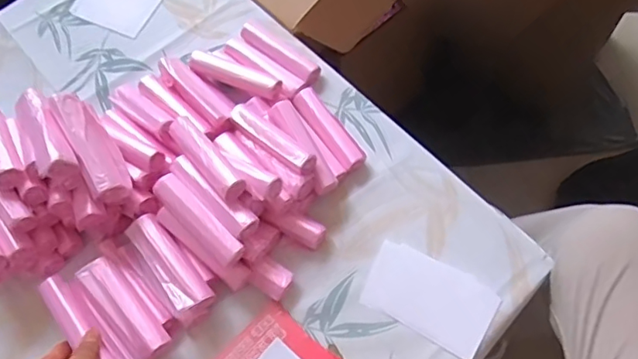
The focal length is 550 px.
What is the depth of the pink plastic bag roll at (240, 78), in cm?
68.4
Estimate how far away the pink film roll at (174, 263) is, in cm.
59.8
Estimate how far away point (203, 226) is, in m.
0.58
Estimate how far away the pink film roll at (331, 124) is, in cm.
68.3
